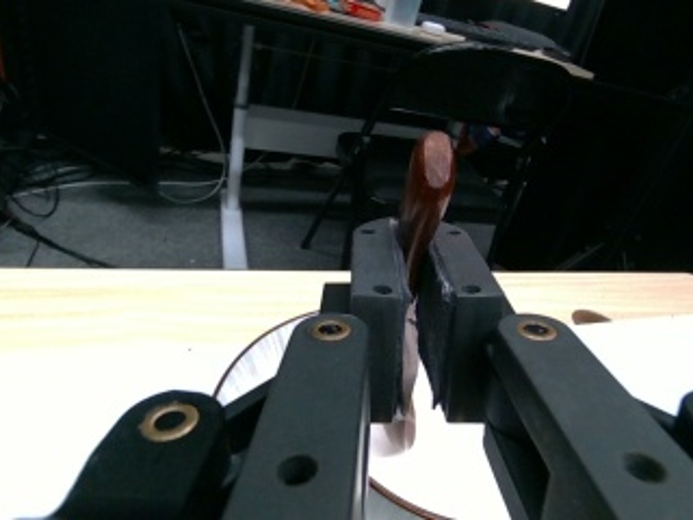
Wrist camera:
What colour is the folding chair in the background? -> Black
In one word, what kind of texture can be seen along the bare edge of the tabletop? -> Woodgrain
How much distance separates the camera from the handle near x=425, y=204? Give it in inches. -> 3.5 inches
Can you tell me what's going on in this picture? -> A black gripper holds an object with a reddish-brown handle over a round, dark-rimmed plate on a table, with a chair and a desk in the dim background.
